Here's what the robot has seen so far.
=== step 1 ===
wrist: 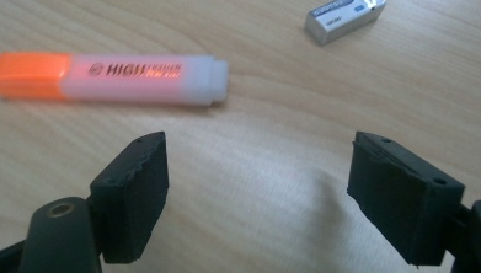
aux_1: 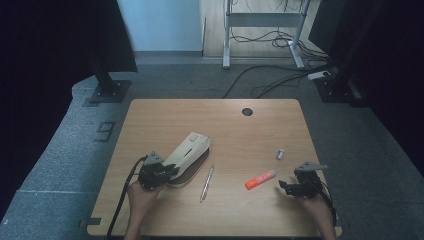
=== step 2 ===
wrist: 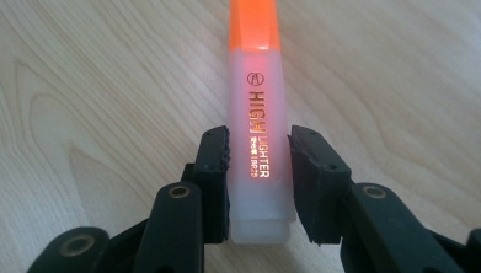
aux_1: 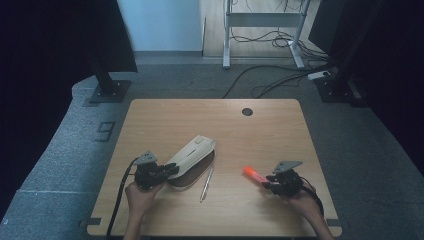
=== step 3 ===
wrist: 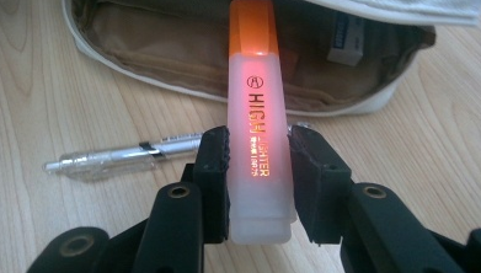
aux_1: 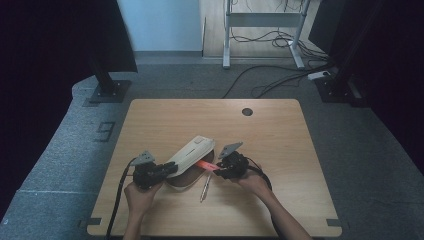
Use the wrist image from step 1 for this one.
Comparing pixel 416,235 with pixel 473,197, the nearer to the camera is pixel 416,235.
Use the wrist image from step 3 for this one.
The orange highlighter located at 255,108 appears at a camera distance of 3.6 in.
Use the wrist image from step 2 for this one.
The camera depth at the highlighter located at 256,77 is 3.7 in.
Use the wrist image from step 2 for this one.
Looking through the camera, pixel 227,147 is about 3.3 in away.
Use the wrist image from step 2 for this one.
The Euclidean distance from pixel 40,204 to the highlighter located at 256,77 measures 4.6 in.
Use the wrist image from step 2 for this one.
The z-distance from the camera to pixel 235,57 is 3.9 in.
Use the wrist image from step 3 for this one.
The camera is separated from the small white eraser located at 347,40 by 6.4 in.
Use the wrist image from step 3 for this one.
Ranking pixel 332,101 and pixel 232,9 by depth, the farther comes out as pixel 332,101.
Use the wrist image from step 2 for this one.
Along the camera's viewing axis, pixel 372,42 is 6.1 in out.
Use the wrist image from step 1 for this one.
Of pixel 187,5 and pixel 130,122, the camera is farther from pixel 187,5.
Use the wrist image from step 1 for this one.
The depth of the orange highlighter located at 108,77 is 5.0 in.
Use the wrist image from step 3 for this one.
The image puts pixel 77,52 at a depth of 7.1 in.
